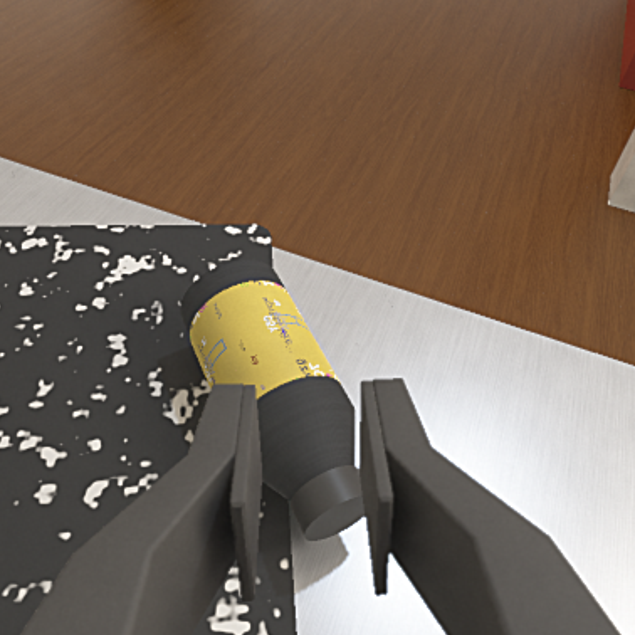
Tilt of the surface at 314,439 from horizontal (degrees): 28°
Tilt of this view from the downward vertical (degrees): 41°
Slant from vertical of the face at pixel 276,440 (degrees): 43°
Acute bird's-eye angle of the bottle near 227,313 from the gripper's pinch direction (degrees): 67°
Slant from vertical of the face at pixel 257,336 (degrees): 81°
